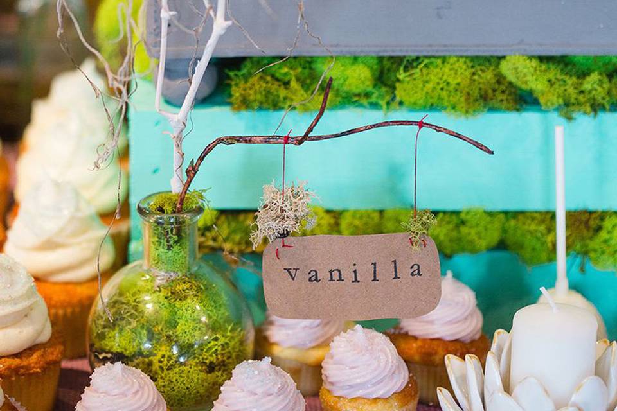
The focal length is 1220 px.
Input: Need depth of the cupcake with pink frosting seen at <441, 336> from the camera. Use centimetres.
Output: 73cm
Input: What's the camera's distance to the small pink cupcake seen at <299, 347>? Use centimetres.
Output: 73cm
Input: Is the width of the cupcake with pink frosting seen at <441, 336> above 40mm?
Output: yes
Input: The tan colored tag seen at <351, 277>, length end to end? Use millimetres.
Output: 97mm
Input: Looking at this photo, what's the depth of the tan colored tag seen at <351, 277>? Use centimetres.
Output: 68cm
